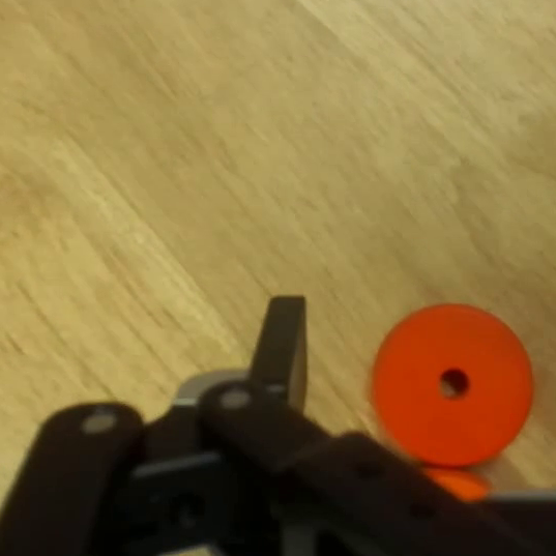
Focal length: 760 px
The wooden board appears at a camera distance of 188 mm.
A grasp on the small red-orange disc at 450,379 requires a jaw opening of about 36 mm.
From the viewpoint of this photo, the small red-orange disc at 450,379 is 179 mm away.
